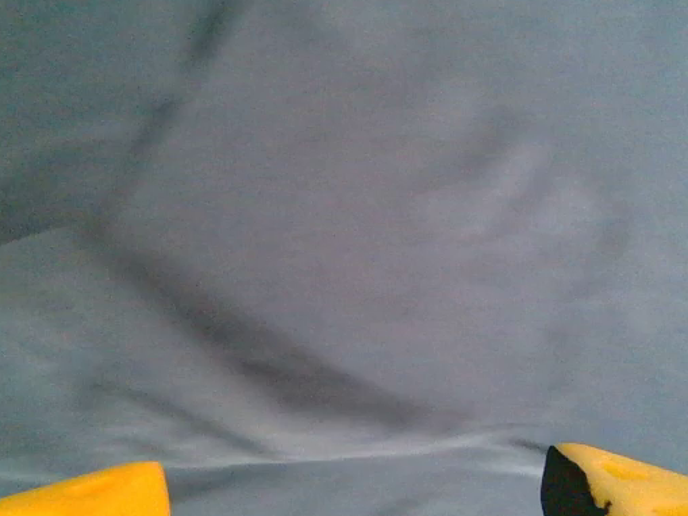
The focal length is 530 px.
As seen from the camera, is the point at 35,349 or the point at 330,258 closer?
the point at 35,349

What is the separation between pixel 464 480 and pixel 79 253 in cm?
17.1

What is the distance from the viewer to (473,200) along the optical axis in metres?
0.199

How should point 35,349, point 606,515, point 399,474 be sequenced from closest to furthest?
point 606,515, point 35,349, point 399,474

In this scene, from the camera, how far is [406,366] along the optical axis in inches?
7.84

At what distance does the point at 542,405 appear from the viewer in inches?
9.00

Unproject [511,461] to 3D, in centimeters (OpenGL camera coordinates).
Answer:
(7.3, -8.8, -22.7)

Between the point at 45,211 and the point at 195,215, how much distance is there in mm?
41

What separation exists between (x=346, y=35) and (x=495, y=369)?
0.455 feet

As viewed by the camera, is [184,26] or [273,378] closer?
[184,26]

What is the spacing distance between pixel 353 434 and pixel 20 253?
124 mm

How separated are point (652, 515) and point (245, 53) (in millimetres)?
151

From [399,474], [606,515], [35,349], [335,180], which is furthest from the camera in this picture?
[399,474]

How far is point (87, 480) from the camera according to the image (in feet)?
0.261

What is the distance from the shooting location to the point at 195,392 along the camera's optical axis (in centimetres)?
17.1

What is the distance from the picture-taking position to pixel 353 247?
0.604ft

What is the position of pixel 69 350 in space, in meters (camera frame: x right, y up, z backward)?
(-0.081, -0.027, -0.155)

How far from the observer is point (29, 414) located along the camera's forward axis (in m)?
0.153

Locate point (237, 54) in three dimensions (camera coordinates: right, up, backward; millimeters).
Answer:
(-32, 61, -161)

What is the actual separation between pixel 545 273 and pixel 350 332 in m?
0.088

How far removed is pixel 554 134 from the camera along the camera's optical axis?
20.9 cm

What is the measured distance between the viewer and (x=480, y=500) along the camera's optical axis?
0.733 feet

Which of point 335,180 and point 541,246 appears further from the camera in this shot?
point 541,246
